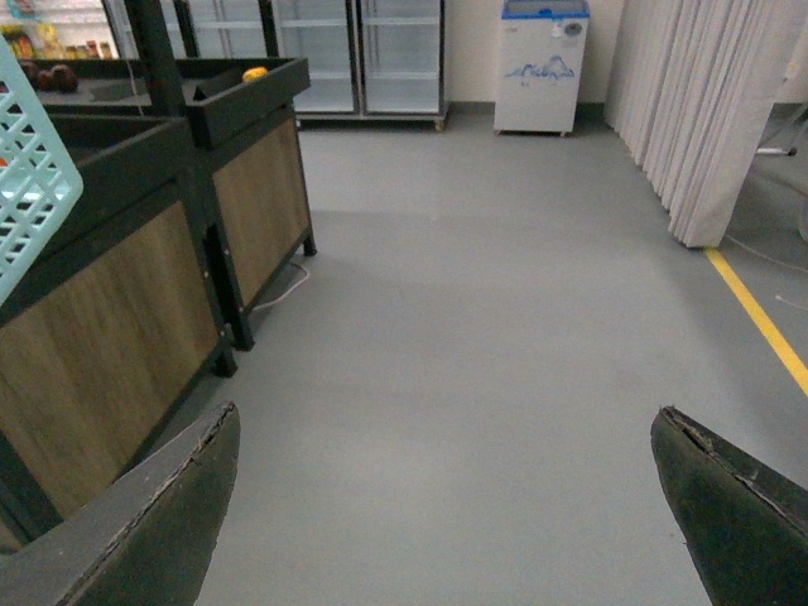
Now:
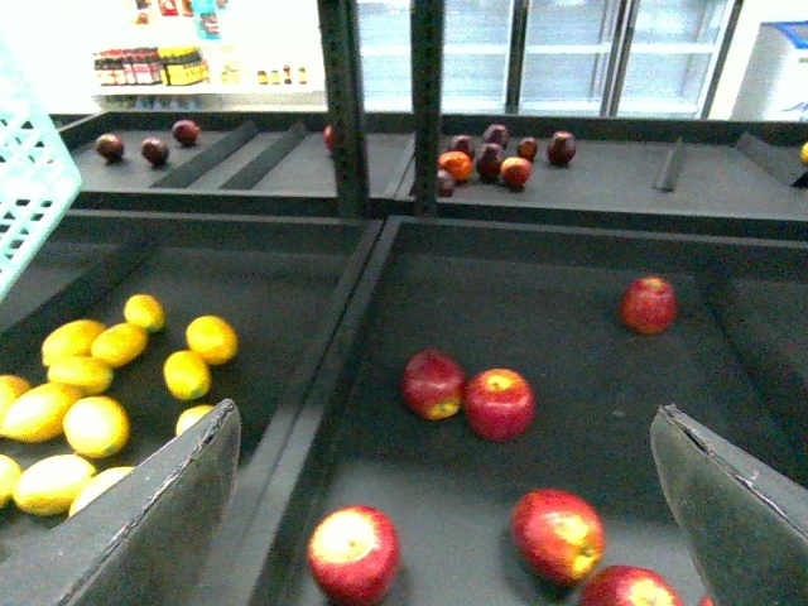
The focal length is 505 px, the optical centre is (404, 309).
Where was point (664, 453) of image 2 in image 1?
on the gripper
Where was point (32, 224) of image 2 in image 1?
[33, 227]
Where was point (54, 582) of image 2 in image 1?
on the gripper
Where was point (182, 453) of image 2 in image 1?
on the gripper
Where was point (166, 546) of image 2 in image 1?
on the gripper
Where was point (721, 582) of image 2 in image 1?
on the gripper
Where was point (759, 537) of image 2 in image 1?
on the gripper
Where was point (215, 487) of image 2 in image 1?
on the gripper
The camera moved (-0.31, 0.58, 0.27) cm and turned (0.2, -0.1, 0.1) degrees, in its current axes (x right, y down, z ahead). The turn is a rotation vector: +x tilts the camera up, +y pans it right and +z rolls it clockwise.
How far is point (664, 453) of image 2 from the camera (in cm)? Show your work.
Same point in image 1: it moves with the camera, so can't triangulate
Depth ≈ 9.6 cm
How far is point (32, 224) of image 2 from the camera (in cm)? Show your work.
Same point in image 1: (33, 227)
Lens distortion: small
With the camera's turn undone = (33, 227) rotated by (-0.2, 0.1, -0.1) degrees = (34, 230)
Shift in y = 230 − 224 = 6 px, too small to triangulate
Depth ≈ 52.1 cm
